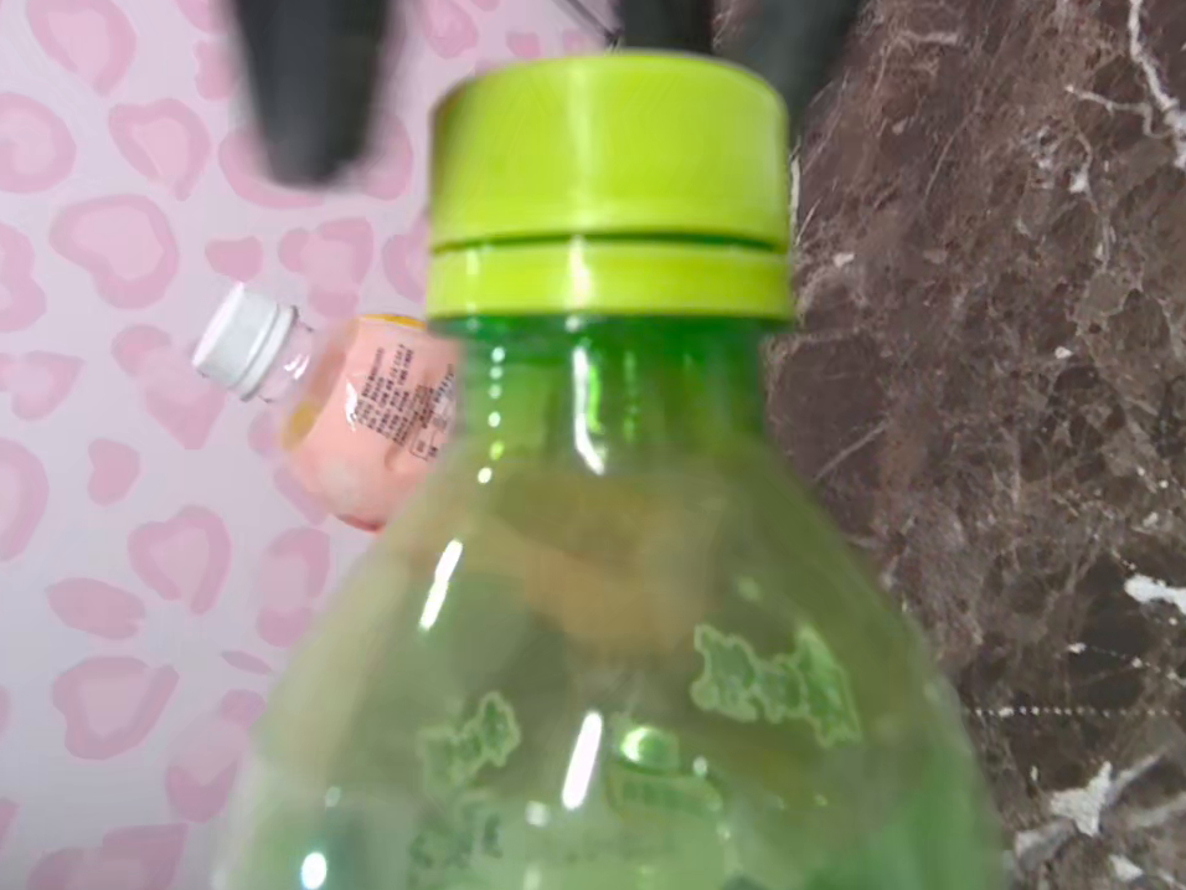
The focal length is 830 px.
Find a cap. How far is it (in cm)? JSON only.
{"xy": [606, 180], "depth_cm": 5.6}
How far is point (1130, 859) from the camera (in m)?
0.201
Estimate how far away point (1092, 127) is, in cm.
30.8
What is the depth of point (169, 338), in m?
0.555
